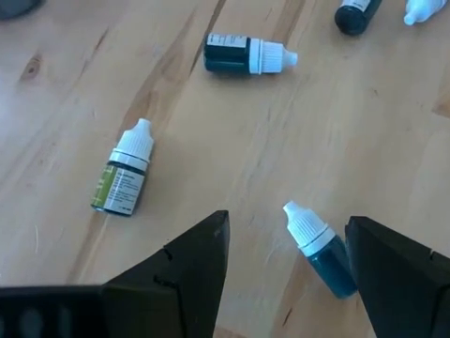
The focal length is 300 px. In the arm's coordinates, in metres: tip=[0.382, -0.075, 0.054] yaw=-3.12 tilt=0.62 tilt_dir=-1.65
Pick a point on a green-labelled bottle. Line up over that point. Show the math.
Green-labelled bottle: pixel (124, 171)
Where the gripper would land: (276, 233)
Error right in the picture ≈ -0.071 m
Error up in the picture ≈ 0.027 m
Picture right, in the arm's axes = (cos(yaw), sin(yaw)) = (cos(-3.12), sin(-3.12)) = (-1.000, -0.022)
Picture up, in the arm's axes = (-sin(yaw), cos(yaw)) = (0.022, -1.000)
Move = error right · picture right + error up · picture up = -0.071 · (-1.000, -0.022) + 0.027 · (0.022, -1.000) = (0.072, -0.025) m
Goal = tip + move = (0.382, -0.075) + (0.072, -0.025) = (0.454, -0.100) m
Distance to move = √(0.072² + (-0.025)²) = 0.076 m
Already lined up (within 0.02 m)? 0.076 ≥ 0.02, so no
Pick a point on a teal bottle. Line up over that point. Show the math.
Teal bottle: pixel (320, 253)
Where the gripper would land: (276, 233)
Error right in the picture ≈ 0.018 m
Error up in the picture ≈ -0.009 m
Picture right, in the arm's axes = (cos(yaw), sin(yaw)) = (cos(-3.12), sin(-3.12)) = (-1.000, -0.022)
Picture up, in the arm's axes = (-sin(yaw), cos(yaw)) = (0.022, -1.000)
Move = error right · picture right + error up · picture up = 0.018 · (-1.000, -0.022) + (-0.009) · (0.022, -1.000) = (-0.018, 0.009) m
Goal = tip + move = (0.382, -0.075) + (-0.018, 0.009) = (0.364, -0.066) m
Distance to move = √((-0.018)² + 0.009²) = 0.02012 m
Already lined up (within 0.02 m)? 0.02012 ≥ 0.02, so no
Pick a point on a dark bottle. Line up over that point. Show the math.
Dark bottle: pixel (244, 53)
Where the gripper would land: (276, 233)
Error right in the picture ≈ -0.017 m
Error up in the picture ≈ 0.086 m
Picture right, in the arm's axes = (cos(yaw), sin(yaw)) = (cos(-3.12), sin(-3.12)) = (-1.000, -0.022)
Picture up, in the arm's axes = (-sin(yaw), cos(yaw)) = (0.022, -1.000)
Move = error right · picture right + error up · picture up = -0.017 · (-1.000, -0.022) + 0.086 · (0.022, -1.000) = (0.019, -0.086) m
Goal = tip + move = (0.382, -0.075) + (0.019, -0.086) = (0.401, -0.161) m
Distance to move = √(0.019² + (-0.086)²) = 0.088 m
Already lined up (within 0.02 m)? 0.088 ≥ 0.02, so no
